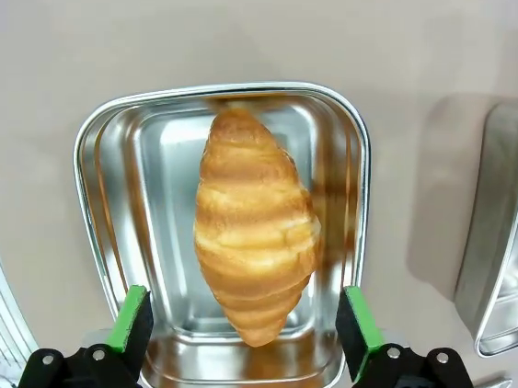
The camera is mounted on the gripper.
[request] The croissant less wide than 0.03 metres?
[reply] no
[request] How far does the steel container at (100, 184) sit from the croissant at (252, 222), in meters? Digits only.
[reply] 0.075
[request] Guess how far the steel container is from the lens. [meters] Digits only.
[reply] 0.150
